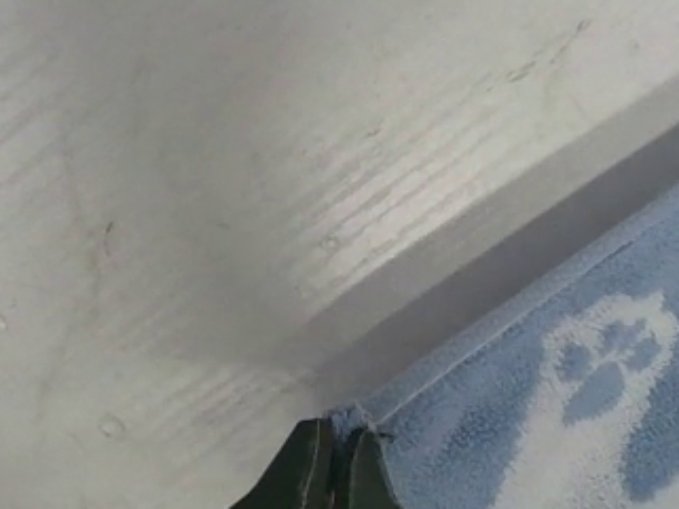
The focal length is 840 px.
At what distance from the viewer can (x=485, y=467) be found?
0.581 feet

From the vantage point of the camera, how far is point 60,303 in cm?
15.0

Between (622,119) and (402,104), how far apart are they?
0.041m

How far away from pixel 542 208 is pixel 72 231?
0.279 ft

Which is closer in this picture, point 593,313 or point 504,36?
point 504,36

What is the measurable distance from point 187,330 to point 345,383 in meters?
0.033

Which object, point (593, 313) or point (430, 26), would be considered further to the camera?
point (593, 313)

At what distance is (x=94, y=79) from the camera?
137 millimetres

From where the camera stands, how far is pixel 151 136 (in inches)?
5.57

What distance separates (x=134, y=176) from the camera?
0.143 metres

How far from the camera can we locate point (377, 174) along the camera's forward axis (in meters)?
0.150

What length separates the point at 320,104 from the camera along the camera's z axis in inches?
5.66

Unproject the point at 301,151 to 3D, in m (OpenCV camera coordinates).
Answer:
(-0.006, -0.017, 0.146)

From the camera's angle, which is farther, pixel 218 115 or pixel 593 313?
pixel 593 313

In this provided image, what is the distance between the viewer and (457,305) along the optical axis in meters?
0.163

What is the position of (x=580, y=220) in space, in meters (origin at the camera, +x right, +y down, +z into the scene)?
(0.046, -0.006, 0.160)

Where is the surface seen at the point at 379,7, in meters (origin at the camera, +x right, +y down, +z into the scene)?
(0.007, -0.040, 0.139)

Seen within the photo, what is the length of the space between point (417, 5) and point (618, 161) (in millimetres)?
48

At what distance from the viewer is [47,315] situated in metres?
0.150

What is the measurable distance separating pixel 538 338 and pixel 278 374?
53 mm

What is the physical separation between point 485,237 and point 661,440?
0.218 feet
